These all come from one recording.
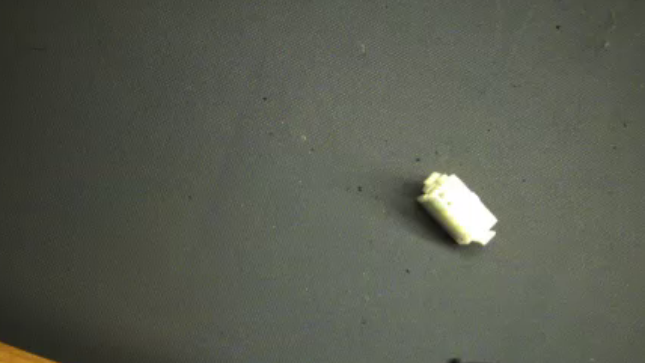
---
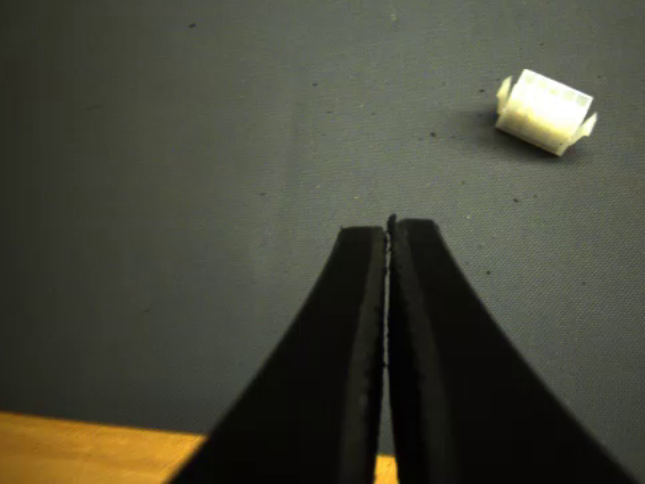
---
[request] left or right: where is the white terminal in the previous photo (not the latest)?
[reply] Right
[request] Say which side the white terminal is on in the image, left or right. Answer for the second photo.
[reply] Right
